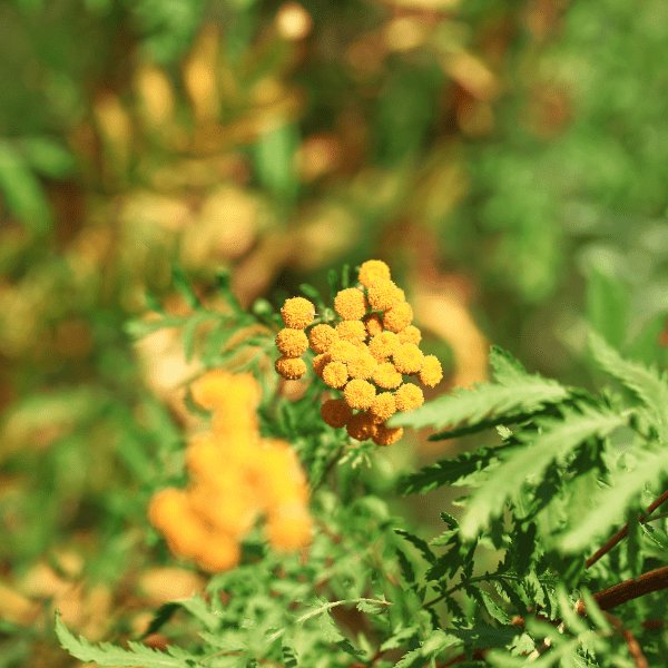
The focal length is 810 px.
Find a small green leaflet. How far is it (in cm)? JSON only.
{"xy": [488, 400], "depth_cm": 20.0}
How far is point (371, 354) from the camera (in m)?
0.226
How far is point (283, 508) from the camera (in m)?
0.238
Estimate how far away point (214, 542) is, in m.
0.242
